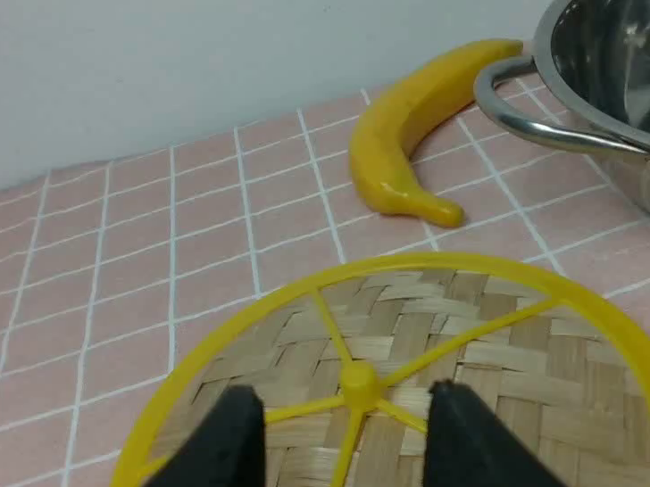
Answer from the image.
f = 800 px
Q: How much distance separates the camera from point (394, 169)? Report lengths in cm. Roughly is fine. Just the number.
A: 42
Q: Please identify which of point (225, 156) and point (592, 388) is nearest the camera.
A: point (592, 388)
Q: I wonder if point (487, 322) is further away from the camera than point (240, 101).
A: Nope.
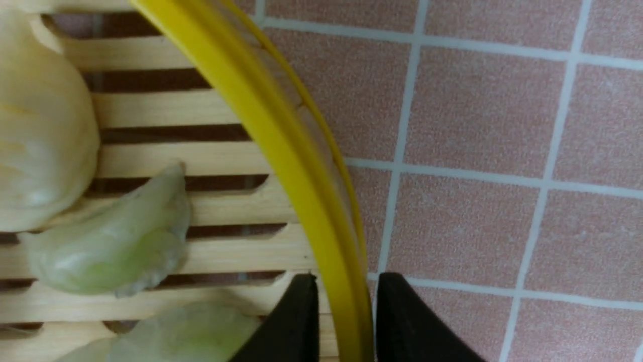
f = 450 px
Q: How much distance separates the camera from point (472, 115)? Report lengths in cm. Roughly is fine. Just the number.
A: 14
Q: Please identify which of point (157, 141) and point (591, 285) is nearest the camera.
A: point (157, 141)
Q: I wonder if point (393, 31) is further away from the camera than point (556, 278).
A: Nope.
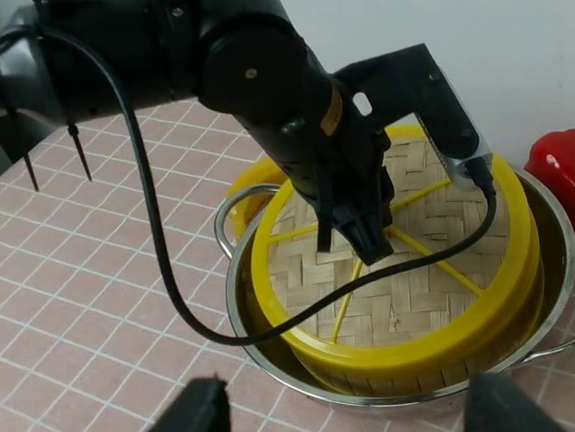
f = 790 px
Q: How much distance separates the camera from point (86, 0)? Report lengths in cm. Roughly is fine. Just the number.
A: 39
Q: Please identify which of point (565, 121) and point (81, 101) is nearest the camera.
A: point (81, 101)
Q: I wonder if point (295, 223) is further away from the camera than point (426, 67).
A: Yep.
